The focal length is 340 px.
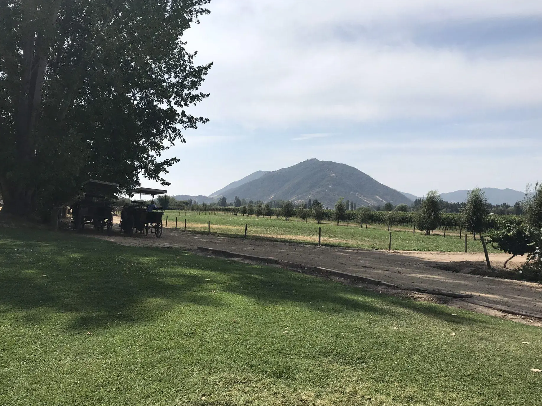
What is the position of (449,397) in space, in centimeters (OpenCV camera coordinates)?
(169, 184, 316)

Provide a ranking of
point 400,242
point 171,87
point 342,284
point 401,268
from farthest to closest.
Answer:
point 400,242 > point 171,87 > point 401,268 > point 342,284

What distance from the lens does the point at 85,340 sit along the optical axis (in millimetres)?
3991

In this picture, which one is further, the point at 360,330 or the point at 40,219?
the point at 40,219

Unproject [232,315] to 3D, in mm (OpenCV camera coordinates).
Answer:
(-598, 1758, 5244)

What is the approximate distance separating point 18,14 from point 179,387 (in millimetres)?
22665

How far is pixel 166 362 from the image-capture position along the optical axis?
3517 mm

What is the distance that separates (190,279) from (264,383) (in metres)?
4.82

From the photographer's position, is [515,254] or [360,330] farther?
[515,254]

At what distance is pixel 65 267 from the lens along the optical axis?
826 centimetres

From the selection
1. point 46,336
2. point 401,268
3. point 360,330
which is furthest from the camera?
point 401,268

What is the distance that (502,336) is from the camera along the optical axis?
500 cm

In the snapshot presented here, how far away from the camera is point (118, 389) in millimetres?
2996

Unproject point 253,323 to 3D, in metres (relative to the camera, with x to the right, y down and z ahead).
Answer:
(-0.26, 1.77, 4.92)

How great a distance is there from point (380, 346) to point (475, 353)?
124cm

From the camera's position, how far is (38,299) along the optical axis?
548 centimetres

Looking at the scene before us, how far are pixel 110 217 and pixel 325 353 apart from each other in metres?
19.2

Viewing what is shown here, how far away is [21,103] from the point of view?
1925 centimetres

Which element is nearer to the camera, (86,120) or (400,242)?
(86,120)

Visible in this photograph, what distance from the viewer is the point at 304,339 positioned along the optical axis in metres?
4.36

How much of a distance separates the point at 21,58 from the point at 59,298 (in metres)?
20.5

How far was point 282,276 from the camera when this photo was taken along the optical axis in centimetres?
900

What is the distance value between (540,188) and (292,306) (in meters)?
26.5
